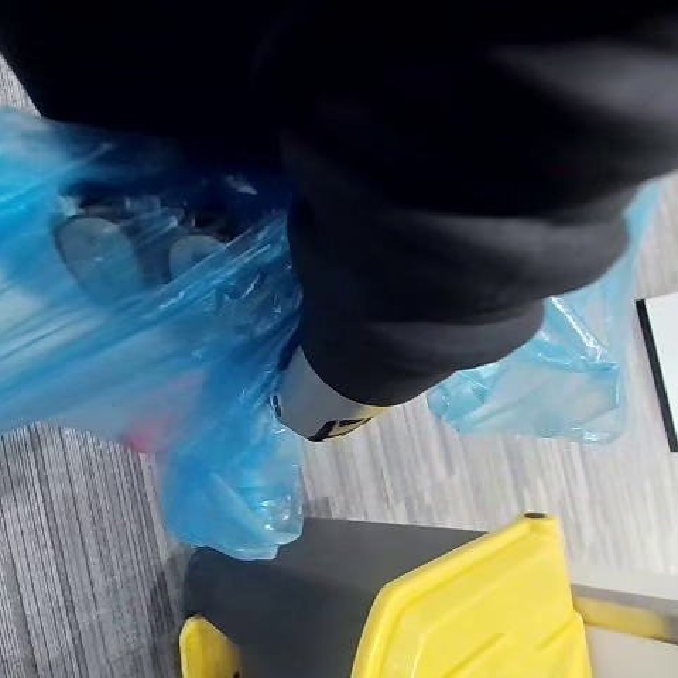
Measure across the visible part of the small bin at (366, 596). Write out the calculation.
Real span ≈ 50.2 cm
Opposite edges: (187, 596), (571, 596)
Span in pixels = 571 − 187 = 384 px
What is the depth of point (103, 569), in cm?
57.8
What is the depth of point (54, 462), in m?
0.56
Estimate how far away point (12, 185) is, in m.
0.09
